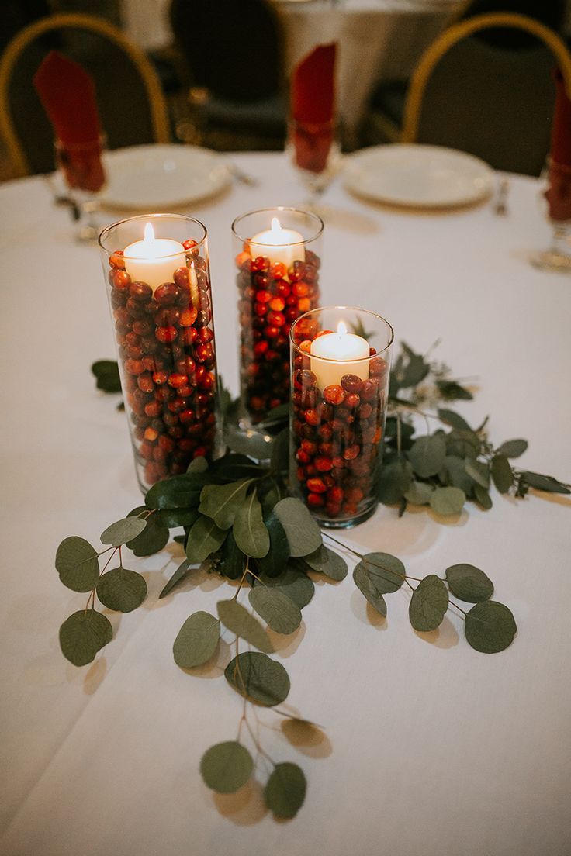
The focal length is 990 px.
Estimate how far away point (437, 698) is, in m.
0.860
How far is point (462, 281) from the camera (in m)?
1.374
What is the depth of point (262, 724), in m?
0.839
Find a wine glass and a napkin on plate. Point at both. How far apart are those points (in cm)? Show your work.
Wine glass: at (82, 181), depth ≈ 143.7 cm
Napkin on plate: at (73, 119), depth ≈ 140.0 cm
Offset across the image ≈ 7.9 cm
Depth offset = 143.7 - 140.0 = 3.7 cm
Total distance = √(offset across the image² + depth offset²) = √(7.9² + 3.7²) = 8.7 cm
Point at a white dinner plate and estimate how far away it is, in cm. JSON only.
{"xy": [419, 175], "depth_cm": 162.3}
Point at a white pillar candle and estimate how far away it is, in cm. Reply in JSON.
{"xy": [153, 258], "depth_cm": 90.6}
